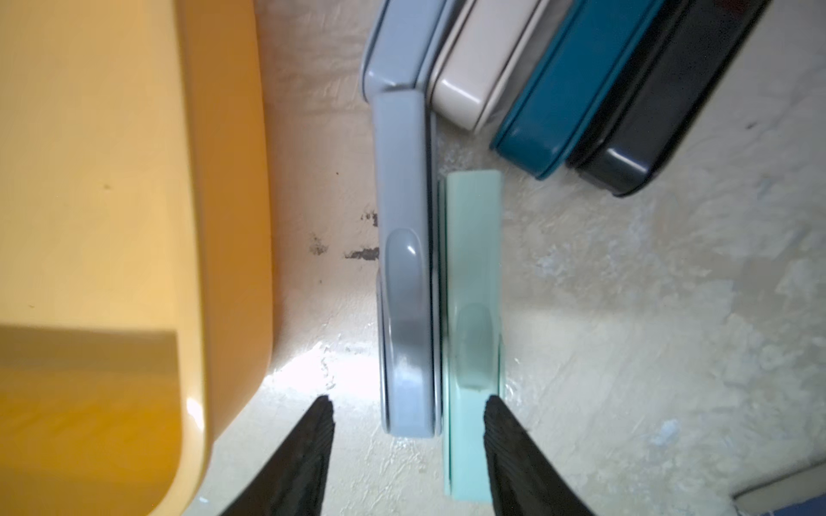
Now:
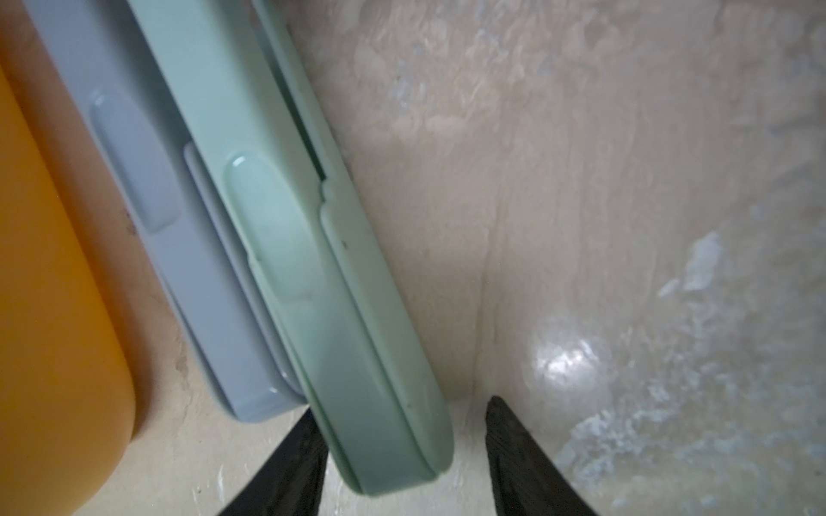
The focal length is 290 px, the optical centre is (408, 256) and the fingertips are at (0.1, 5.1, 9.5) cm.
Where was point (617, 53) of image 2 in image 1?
[672, 307]
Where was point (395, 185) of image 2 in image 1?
[517, 313]
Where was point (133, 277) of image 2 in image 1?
[298, 281]
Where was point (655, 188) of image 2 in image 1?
[658, 384]
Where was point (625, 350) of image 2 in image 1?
[604, 460]
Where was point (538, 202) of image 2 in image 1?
[595, 363]
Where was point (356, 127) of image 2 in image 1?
[509, 269]
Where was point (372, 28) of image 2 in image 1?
[546, 218]
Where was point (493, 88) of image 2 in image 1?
[600, 290]
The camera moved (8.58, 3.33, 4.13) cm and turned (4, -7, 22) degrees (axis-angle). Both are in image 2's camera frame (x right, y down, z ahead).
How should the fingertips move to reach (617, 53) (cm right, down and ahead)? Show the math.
Match in image 1: (672, 307)
Lens distortion: small, but non-square pixels can throw off triangulation
Depth by eye ≈ 8.2 cm
Right of the camera ≈ 6.0 cm
Down from the camera ≈ -5.4 cm
From the fingertips = (right, down, depth) - fingertips = (6.0, -5.4, 8.2) - (0.1, 5.1, 9.5) = (5.9, -10.5, -1.3) cm
Would closing now pinch that exact spot? no
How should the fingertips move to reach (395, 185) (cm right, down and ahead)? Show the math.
Match in image 1: (517, 313)
Lens distortion: small
Corrected for the turn = (517, 313) rotated by (-4, 7, -22) degrees = (579, 282)
Shift in x = 579 - 395 = 184 px
Pixels from centre = 579 - 408 = 171 px
Depth = (focal length × move right - pixels from centre × move ahead) / shift = (290 × 8.58 - 171 × 4.13) / 184 = (2488.2 - 706.23) / 184 = 1781.97 / 184 = 9.7 cm
Right of the camera ≈ -0.4 cm
Down from the camera ≈ -2.2 cm
From the fingertips = (right, down, depth) - fingertips = (-0.4, -2.2, 9.7) - (0.1, 5.1, 9.5) = (-0.5, -7.3, 0.2) cm
Would closing now pinch that exact spot? no
